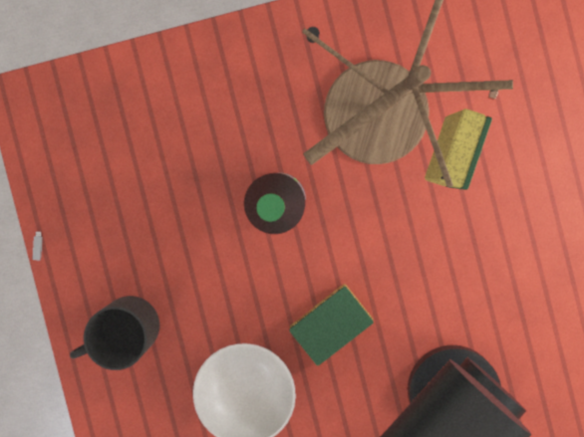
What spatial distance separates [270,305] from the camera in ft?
4.176

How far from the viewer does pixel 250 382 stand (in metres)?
1.276

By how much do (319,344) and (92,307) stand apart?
1.103 feet

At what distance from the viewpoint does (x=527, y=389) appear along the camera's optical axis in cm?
127.3

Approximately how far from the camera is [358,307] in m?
1.242

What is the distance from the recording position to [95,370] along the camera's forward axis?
50.52 inches

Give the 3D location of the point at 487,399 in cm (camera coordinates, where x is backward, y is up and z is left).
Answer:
(-77.9, -15.9, -17.2)

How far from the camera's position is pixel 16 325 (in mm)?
2206

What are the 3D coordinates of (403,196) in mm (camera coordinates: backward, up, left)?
(-1261, 32, -159)

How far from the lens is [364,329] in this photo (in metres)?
1.244

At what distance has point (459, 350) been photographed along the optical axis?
1.238 metres

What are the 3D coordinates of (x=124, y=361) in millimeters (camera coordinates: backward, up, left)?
(-1216, -199, 233)

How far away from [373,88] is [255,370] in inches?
17.33

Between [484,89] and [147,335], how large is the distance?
57.7 centimetres

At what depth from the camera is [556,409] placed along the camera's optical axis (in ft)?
4.179

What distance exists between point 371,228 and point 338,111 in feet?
0.570

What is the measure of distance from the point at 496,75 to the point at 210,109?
0.411 m
